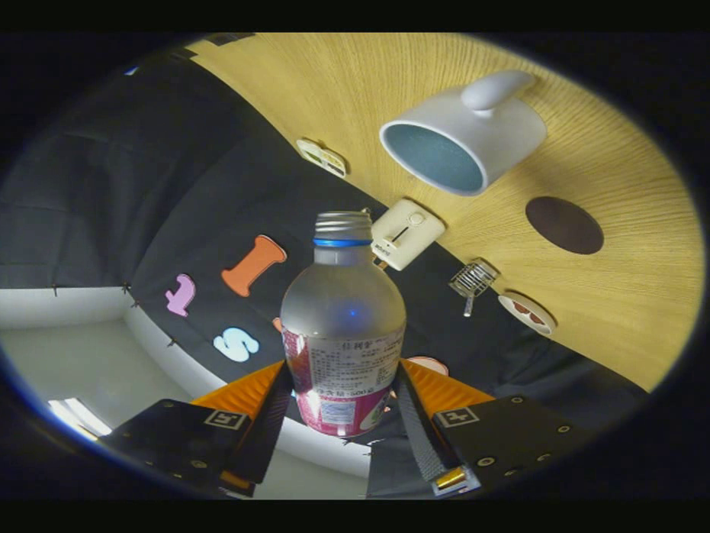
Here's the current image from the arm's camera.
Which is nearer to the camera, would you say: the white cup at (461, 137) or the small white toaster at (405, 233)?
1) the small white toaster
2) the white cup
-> 2) the white cup
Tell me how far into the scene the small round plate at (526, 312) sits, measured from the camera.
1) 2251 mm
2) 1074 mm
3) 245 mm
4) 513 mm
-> 4) 513 mm
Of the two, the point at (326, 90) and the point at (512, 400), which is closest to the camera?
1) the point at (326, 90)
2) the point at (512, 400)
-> 2) the point at (512, 400)
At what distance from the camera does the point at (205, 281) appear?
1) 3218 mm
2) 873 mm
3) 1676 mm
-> 2) 873 mm
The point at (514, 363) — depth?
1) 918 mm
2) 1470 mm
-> 1) 918 mm
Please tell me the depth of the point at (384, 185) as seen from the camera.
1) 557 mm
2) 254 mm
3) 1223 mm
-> 1) 557 mm
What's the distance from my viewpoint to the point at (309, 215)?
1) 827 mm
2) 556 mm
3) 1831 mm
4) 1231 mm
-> 1) 827 mm
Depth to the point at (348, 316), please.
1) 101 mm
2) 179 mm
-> 1) 101 mm
